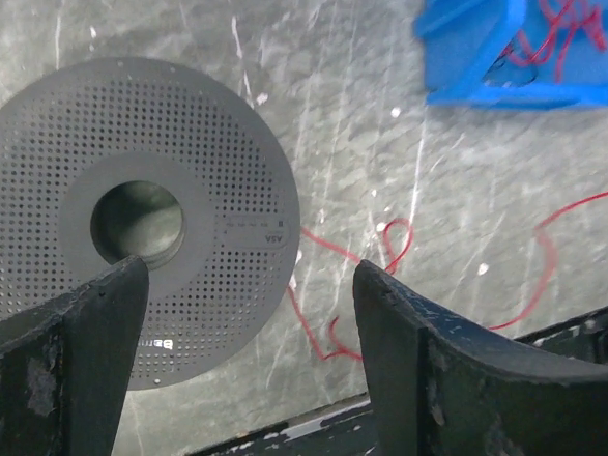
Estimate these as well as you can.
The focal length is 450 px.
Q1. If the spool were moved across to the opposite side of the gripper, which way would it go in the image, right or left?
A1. Right.

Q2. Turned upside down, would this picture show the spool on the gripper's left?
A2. No.

